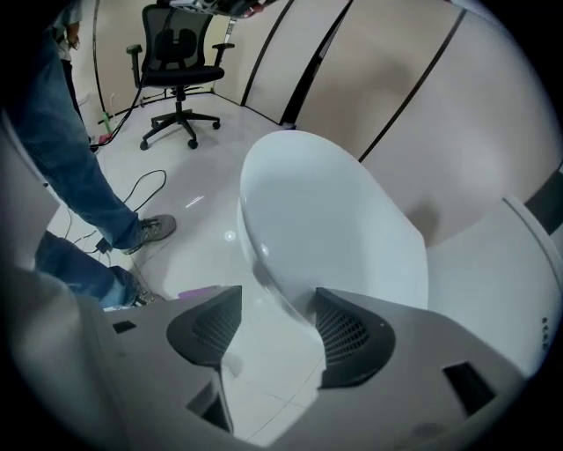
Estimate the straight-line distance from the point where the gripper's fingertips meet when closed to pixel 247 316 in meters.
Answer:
0.449

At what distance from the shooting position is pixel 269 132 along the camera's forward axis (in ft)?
3.935

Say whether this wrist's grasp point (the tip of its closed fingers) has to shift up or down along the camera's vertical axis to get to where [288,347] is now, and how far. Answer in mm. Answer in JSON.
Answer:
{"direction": "down", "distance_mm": 427}

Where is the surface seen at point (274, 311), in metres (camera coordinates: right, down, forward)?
(-0.012, 0.344, 0.468)

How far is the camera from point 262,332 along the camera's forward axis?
1.366 feet

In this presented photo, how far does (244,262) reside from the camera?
1.723ft

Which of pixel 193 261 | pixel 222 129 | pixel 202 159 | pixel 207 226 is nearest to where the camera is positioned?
pixel 193 261

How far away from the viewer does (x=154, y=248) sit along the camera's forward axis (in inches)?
16.49

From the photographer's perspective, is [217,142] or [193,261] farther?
[217,142]

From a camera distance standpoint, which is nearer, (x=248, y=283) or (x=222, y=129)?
(x=248, y=283)

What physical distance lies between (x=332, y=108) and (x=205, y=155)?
1095mm

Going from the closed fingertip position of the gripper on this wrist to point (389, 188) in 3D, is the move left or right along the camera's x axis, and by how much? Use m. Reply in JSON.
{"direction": "right", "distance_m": 0.777}

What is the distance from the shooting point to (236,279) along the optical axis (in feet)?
1.582

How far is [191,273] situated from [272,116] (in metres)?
1.765

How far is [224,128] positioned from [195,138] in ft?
1.321

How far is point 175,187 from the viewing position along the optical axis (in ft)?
1.905

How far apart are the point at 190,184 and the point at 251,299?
633mm

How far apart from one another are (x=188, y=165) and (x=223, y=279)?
68.6cm

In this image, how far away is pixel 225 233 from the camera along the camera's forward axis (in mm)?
558

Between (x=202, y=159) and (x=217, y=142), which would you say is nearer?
(x=202, y=159)

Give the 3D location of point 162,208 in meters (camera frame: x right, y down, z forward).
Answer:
(-0.537, -0.072, 0.507)

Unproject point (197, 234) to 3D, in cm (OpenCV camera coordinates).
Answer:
(-33.6, 4.6, 51.3)

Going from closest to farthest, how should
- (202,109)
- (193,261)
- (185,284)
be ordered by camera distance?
(185,284)
(193,261)
(202,109)

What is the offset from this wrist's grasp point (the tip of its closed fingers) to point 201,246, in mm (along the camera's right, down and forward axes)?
(-299, 38, 390)

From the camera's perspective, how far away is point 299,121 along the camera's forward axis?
1225 mm

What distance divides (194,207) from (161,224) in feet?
0.555

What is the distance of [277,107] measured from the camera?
1261 millimetres
